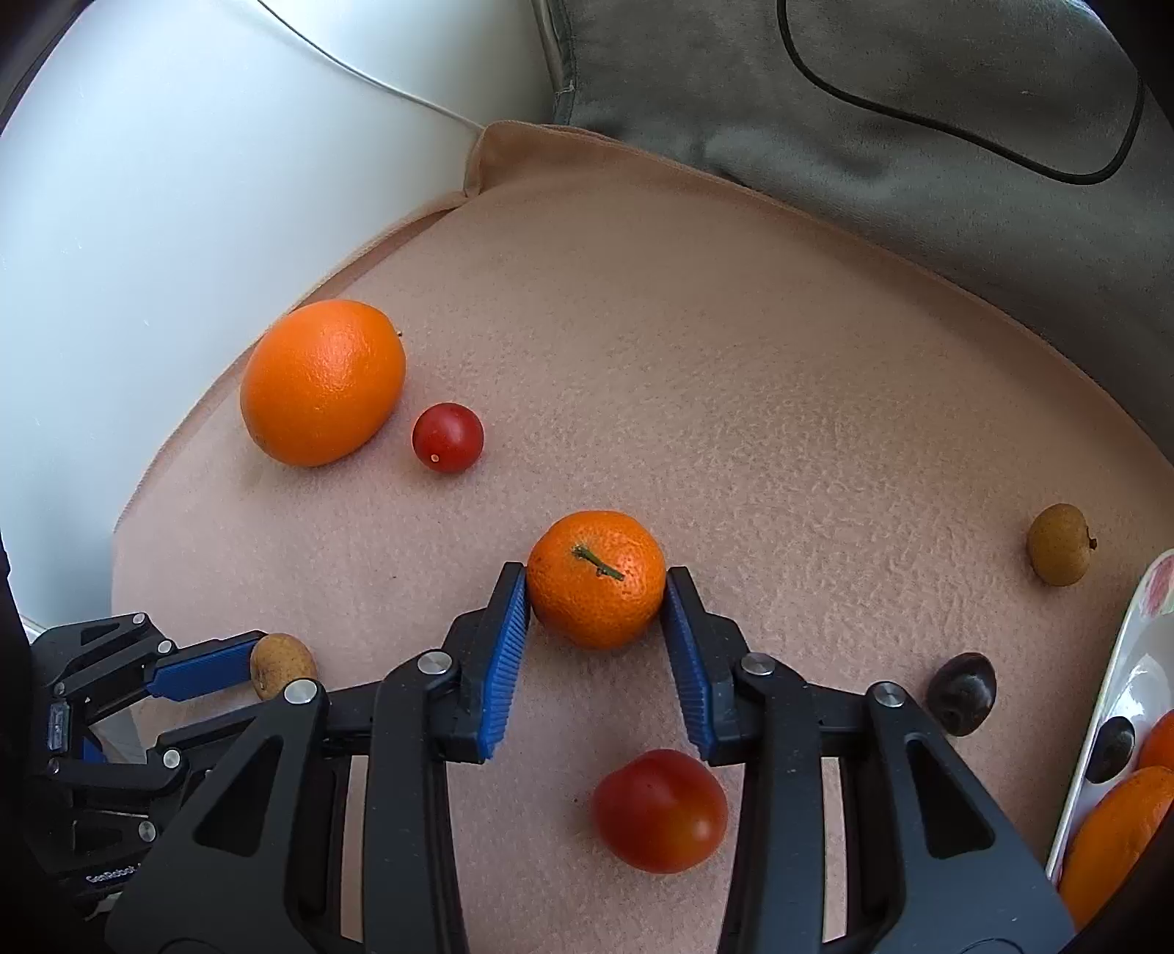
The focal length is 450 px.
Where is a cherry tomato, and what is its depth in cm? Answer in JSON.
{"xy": [448, 437], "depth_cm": 14.5}
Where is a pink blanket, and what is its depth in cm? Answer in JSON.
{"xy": [734, 368], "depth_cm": 16.1}
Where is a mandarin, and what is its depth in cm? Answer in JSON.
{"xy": [596, 580], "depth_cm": 10.1}
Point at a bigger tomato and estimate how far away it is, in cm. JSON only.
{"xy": [661, 812], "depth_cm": 7.5}
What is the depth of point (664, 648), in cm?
11.7
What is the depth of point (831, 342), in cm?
16.0
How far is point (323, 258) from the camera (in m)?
0.23
